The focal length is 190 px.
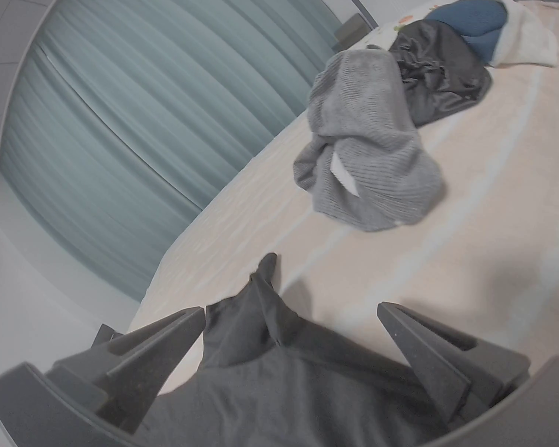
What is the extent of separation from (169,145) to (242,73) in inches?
27.00

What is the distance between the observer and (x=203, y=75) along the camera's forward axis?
0.97m

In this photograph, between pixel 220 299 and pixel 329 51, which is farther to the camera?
pixel 329 51

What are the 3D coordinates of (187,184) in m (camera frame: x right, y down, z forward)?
(-0.680, -0.281, 1.320)

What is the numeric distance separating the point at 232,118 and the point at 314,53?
73.4 centimetres

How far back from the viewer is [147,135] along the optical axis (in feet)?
3.62

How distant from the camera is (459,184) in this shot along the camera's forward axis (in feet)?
0.38

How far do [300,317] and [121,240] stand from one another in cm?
201.8

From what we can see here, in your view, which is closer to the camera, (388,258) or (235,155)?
(388,258)

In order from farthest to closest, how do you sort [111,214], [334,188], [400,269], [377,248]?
[111,214] → [334,188] → [377,248] → [400,269]

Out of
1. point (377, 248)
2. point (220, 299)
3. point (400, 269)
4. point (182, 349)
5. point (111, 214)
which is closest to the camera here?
point (182, 349)

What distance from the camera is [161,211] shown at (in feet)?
4.60

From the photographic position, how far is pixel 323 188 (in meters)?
0.20

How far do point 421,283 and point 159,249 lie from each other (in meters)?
1.90

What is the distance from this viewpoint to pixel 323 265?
0.578 ft

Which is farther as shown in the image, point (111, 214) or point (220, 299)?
point (111, 214)

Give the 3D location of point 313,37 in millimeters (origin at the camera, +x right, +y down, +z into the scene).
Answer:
(219, -1259, 955)

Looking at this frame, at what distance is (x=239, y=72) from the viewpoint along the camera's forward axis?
3.258ft

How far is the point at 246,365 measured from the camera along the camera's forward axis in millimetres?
149

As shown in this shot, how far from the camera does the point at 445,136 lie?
14.8 cm

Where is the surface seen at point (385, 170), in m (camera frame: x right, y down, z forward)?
(0.073, -0.036, 0.118)

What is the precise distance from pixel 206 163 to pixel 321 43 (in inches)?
46.42

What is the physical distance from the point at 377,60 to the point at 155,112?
4.623ft
